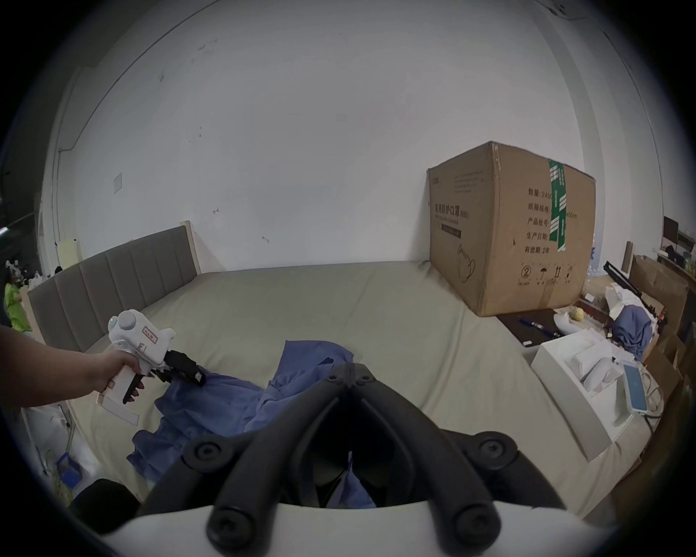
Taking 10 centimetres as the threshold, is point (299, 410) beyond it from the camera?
No
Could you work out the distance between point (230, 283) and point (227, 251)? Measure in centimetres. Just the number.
33.2
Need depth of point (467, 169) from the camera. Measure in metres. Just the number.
0.519
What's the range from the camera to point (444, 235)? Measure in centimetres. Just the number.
82.3
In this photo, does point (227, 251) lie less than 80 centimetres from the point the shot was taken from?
No
